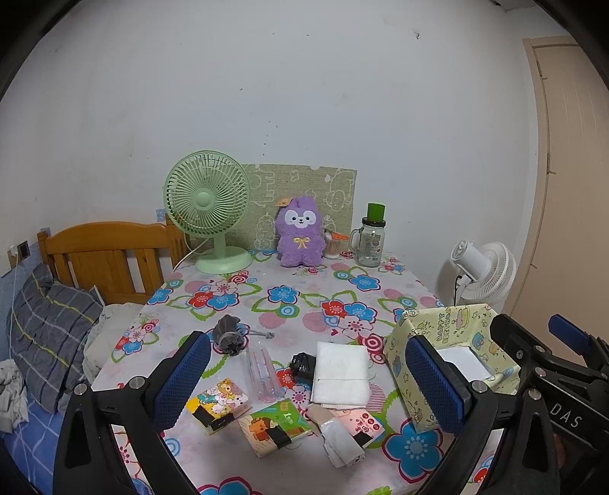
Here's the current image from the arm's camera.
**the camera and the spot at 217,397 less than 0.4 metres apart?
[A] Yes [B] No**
A

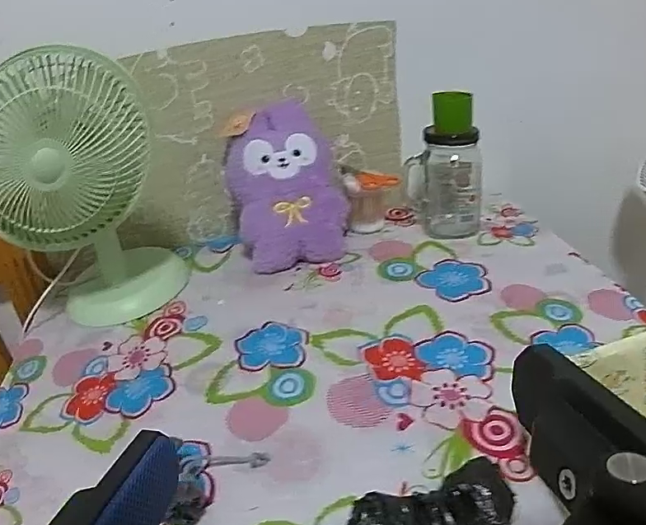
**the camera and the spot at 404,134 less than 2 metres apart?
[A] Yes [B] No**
A

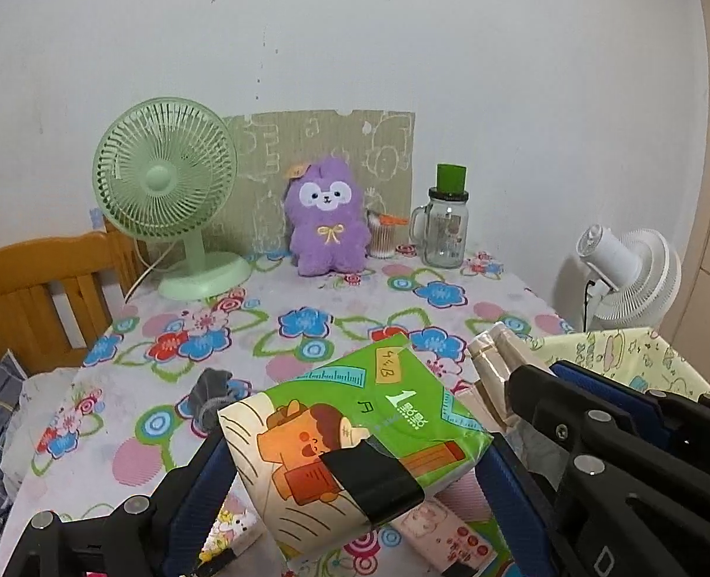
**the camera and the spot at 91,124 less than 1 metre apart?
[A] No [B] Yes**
B

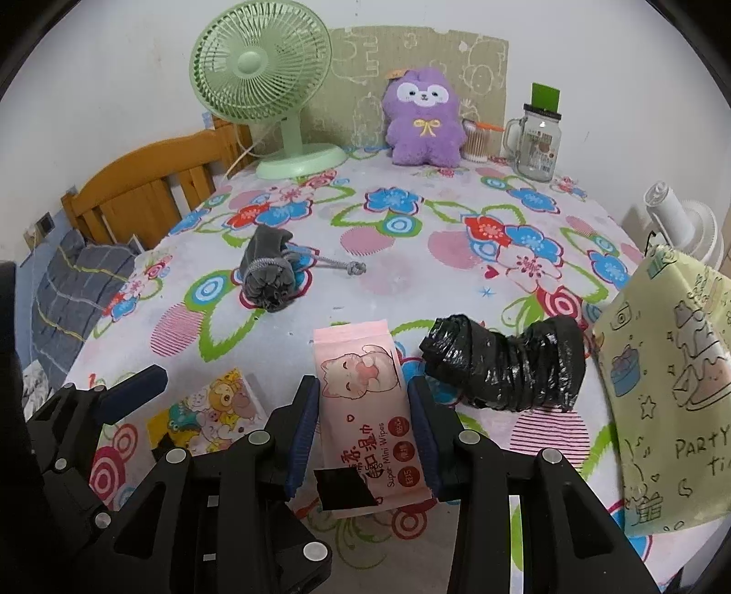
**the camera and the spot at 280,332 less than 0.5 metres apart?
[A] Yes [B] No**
A

